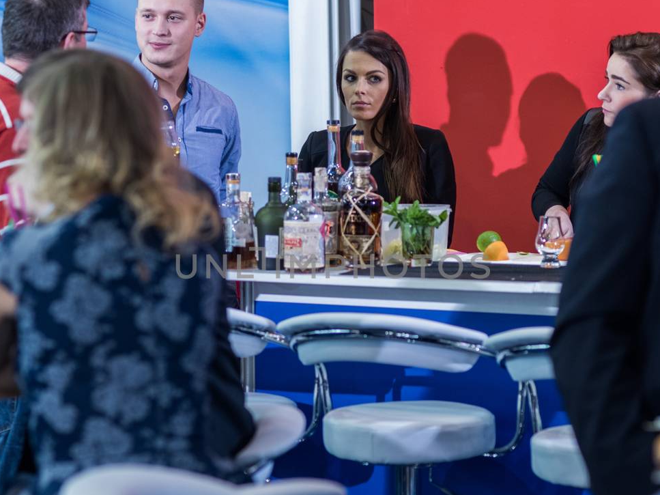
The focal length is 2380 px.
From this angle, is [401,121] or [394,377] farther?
[401,121]

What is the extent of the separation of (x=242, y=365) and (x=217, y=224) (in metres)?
2.73

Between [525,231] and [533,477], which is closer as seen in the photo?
[533,477]

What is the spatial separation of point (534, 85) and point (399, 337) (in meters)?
4.88

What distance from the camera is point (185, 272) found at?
373cm

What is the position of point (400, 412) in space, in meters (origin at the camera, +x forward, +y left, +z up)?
(5.85, -0.17, -0.40)

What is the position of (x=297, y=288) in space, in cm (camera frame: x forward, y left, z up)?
(656, 9, -11)

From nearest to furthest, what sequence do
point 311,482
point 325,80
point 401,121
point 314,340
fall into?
point 311,482
point 314,340
point 401,121
point 325,80

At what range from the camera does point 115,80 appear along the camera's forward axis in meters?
3.73

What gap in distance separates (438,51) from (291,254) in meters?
4.49

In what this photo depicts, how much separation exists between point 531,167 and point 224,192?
172 centimetres

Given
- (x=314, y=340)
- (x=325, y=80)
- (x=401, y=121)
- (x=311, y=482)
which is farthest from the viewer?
(x=325, y=80)

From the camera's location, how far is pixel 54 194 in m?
3.63

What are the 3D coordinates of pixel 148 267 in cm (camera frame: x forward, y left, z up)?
(356, 27, -3)

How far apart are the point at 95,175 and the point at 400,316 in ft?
7.76

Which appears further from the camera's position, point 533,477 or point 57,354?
point 533,477

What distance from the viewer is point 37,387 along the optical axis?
11.6ft

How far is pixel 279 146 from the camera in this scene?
10605mm

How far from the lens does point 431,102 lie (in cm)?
1077

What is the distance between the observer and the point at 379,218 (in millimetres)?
6497

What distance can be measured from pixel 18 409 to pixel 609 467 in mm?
2114

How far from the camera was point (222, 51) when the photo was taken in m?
10.4

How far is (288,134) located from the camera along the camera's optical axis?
34.9ft
